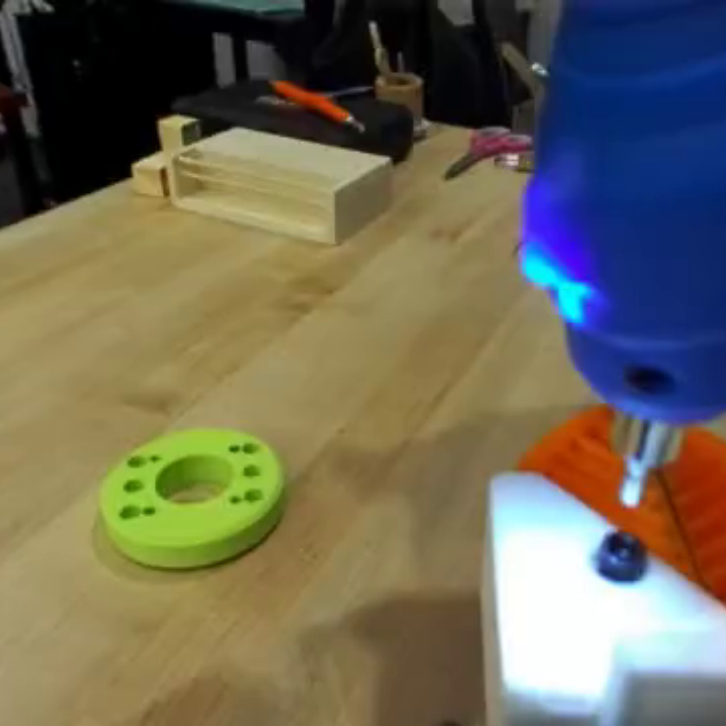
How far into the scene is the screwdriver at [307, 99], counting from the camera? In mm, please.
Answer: 813 millimeters
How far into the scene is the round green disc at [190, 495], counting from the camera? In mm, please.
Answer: 387 millimeters
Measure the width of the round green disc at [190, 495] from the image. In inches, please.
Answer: 3.4 inches
